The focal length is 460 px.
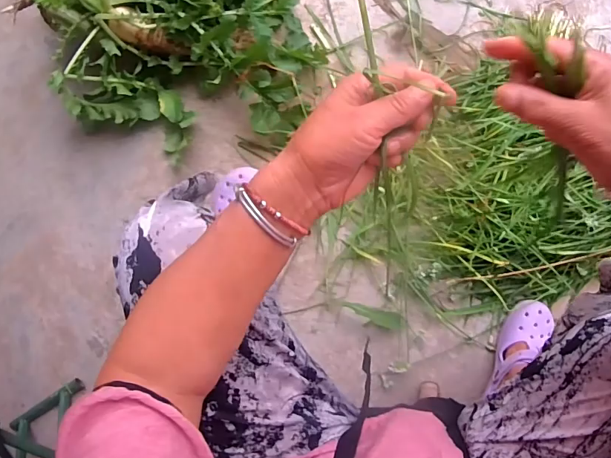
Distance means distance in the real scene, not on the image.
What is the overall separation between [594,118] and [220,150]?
0.699 m

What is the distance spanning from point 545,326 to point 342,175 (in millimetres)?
616

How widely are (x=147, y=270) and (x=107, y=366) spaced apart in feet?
0.276

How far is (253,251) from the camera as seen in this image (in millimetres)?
312

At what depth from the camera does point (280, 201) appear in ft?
0.996

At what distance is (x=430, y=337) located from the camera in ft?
2.560

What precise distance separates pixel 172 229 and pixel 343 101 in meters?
0.174

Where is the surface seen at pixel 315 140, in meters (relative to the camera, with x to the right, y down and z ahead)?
(0.006, -0.056, 0.290)

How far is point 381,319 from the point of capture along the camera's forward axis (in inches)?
30.27

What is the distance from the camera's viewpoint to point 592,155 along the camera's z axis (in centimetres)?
24.0

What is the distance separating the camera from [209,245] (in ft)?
1.025

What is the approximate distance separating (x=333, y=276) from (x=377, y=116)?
1.739ft

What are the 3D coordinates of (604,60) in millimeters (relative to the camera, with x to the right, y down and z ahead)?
(181, -98, 221)

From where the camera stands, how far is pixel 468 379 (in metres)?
0.789

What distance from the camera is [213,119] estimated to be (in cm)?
81.2

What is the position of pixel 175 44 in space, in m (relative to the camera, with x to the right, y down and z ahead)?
(-0.242, -0.325, 0.759)

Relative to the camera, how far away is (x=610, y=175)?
0.240m
